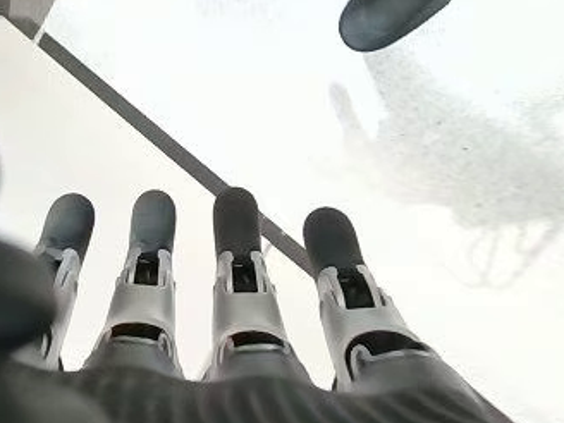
quick q: the surface at (23,141) under 30 centimetres from the cam?
(1) No
(2) Yes
1
Camera distance of the surface at (301,138)?
(1) 87 centimetres
(2) 62 centimetres
2
Compute the norm of the vector from the surface at (301,138) to the surface at (472,251).
(1) 22 centimetres
(2) 111 centimetres
(3) 38 centimetres
(4) 65 centimetres
1
